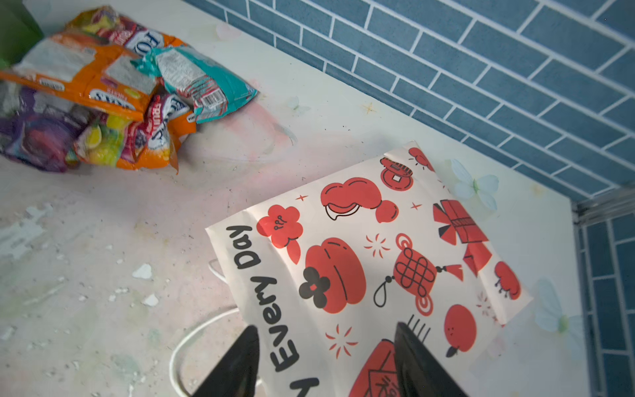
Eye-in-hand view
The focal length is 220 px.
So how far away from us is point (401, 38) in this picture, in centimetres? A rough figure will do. About 39 cm.
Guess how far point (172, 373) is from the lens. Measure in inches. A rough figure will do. About 10 in.
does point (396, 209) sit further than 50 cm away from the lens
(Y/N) N.
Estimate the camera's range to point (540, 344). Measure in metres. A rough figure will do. About 0.34 m.
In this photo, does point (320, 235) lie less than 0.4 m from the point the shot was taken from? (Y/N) Y.
